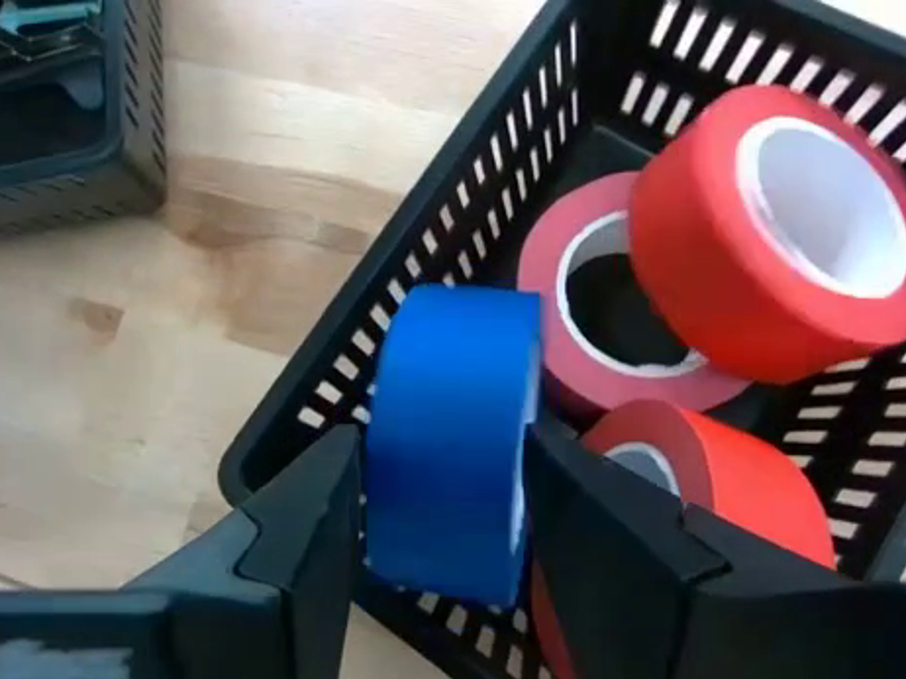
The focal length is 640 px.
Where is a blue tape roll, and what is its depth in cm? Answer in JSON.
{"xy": [461, 354], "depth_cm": 10.5}
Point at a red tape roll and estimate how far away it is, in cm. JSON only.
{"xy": [579, 234], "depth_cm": 15.8}
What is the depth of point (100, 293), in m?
0.204
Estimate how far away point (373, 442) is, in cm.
10.4
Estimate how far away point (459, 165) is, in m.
0.139
